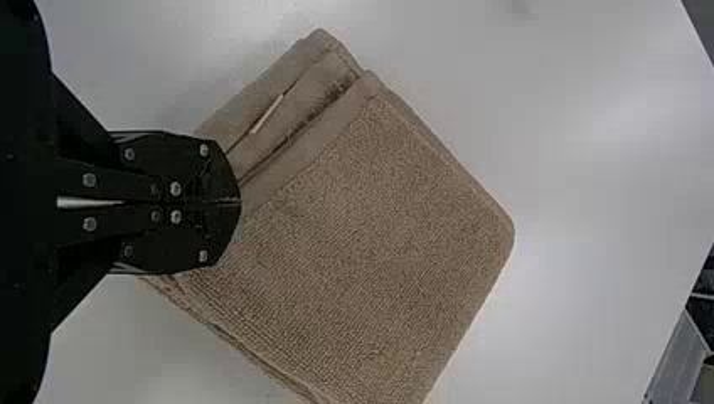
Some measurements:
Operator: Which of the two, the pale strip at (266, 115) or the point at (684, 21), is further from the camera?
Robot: the point at (684, 21)
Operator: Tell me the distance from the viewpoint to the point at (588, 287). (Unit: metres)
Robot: 0.351 m
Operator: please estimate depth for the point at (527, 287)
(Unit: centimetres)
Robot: 31.6 cm
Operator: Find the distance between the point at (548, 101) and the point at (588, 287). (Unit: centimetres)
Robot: 18.5 cm
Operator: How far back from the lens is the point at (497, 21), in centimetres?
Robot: 34.3 cm
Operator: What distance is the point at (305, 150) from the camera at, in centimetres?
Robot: 22.0 cm
